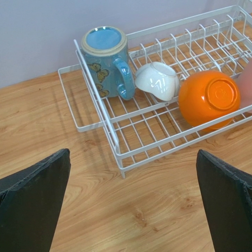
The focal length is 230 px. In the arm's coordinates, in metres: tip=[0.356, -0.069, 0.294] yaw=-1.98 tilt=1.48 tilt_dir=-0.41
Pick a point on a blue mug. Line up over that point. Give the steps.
Blue mug: at (107, 60)
Going straight down, the gripper lands at: (142, 234)
Offset right in the picture ~ -0.055 m
Offset up in the picture ~ 0.254 m
Picture right, in the arm's axes = (cos(yaw), sin(yaw)) = (cos(-1.98), sin(-1.98)) = (-0.398, -0.917)
Picture up, in the arm's axes = (-sin(yaw), cos(yaw)) = (0.917, -0.398)
Move = offset right * picture right + offset up * picture up = -0.055 * (-0.398, -0.917) + 0.254 * (0.917, -0.398) = (0.255, -0.051) m
Target = tip + move = (0.356, -0.069) + (0.255, -0.051) = (0.611, -0.120) m
Distance to move = sqrt(0.255**2 + (-0.051)**2) = 0.260 m
Already lined up (within 0.02 m)? 0.260 >= 0.02, so no
